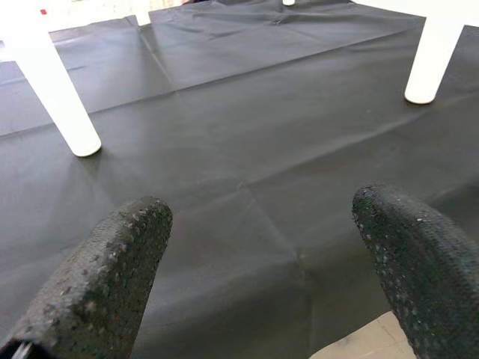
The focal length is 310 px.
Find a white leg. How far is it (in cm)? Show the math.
Pixel: (441, 33)
Edges: (416, 54), (446, 65)
Size in pixels = sqrt((446 - 416)**2 + (65 - 54)**2) = 32 px
Actual size ~ 2.7 cm
Distance from the camera = focal length * actual size / size in pixels = 310 * 2.7 / 32 = 26.2 cm
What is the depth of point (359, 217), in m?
0.098
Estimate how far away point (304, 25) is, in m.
0.542
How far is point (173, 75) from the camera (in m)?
0.409
